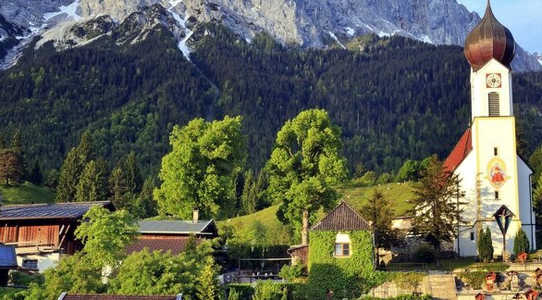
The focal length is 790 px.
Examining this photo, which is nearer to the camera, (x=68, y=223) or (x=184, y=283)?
(x=184, y=283)

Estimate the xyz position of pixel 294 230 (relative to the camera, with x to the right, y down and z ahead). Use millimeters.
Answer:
(1948, 6488, 64261)

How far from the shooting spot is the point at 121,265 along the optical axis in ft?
144

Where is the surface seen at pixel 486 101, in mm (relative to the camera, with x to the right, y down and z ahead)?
(17247, -3891, 62541)

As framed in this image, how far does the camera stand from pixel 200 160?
63.8 meters

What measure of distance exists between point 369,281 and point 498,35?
1063 inches

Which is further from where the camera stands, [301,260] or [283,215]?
[283,215]

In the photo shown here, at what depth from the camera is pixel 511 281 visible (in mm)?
44811

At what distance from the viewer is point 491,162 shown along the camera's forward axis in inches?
2401

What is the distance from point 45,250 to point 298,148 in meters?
25.9

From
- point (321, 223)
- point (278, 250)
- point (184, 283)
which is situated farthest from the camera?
point (278, 250)

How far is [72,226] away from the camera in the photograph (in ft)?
192

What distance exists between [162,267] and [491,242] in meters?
26.2

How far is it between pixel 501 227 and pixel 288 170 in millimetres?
16763

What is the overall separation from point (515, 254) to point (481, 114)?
12.9 meters

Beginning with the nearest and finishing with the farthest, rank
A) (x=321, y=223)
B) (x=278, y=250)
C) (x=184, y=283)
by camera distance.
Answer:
(x=184, y=283) < (x=321, y=223) < (x=278, y=250)

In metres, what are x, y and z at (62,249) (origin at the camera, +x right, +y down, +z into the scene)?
(-15.08, 7.23, 58.82)

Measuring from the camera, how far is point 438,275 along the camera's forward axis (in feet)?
154

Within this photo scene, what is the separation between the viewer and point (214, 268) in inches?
1694

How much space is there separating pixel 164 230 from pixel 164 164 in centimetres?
728

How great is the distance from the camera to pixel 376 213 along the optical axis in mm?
53058

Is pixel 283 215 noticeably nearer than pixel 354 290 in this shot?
No

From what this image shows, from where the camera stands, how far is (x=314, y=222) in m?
58.8
